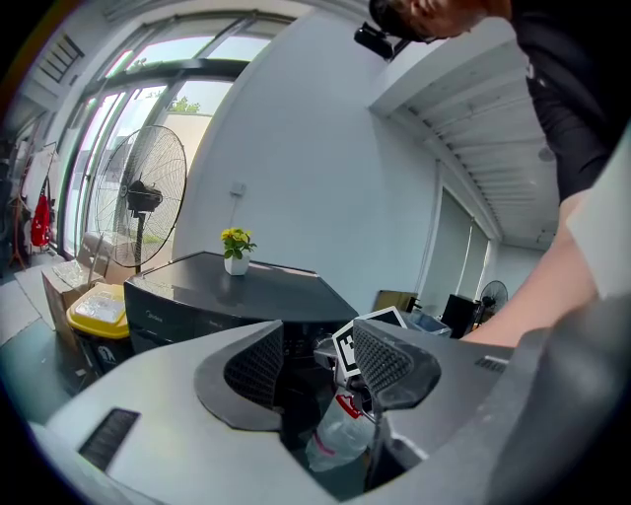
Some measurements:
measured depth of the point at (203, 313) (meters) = 0.228
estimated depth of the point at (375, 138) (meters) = 1.124
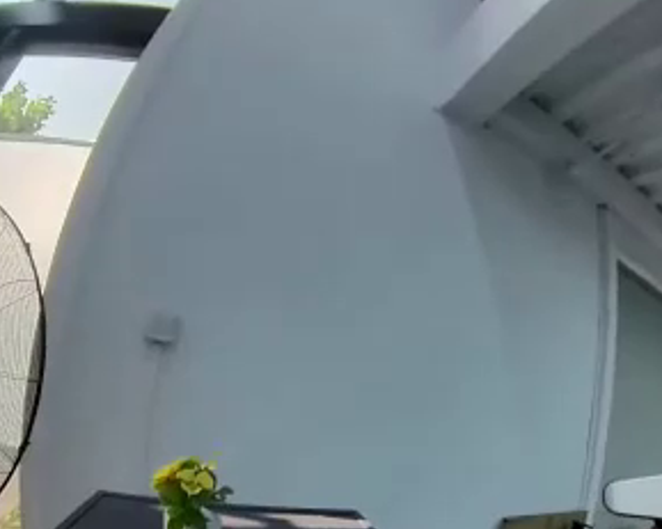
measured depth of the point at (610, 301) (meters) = 1.570
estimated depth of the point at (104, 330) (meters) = 0.897
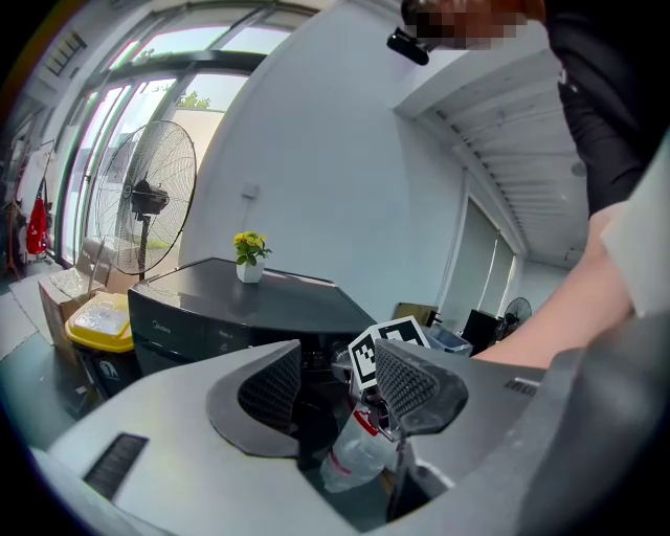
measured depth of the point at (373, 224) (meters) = 1.151
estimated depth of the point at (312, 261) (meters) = 1.048
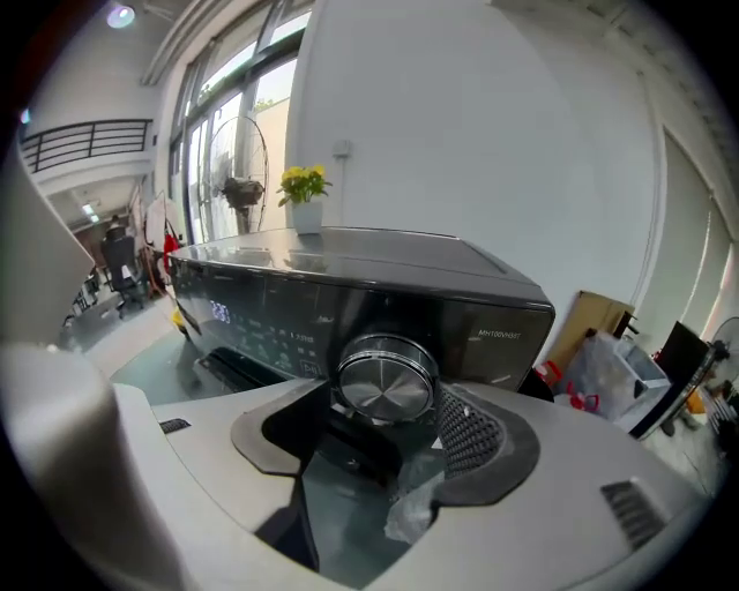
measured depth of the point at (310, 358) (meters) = 0.124
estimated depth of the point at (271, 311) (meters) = 0.120
